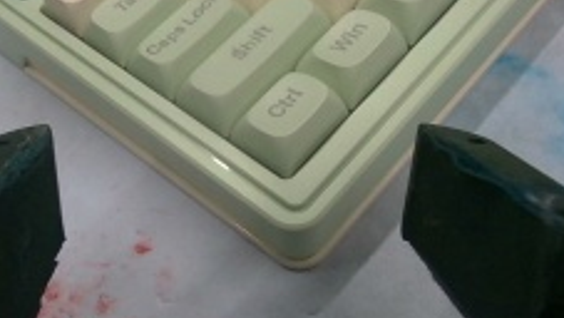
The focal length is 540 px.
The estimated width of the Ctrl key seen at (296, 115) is 0.022 m.
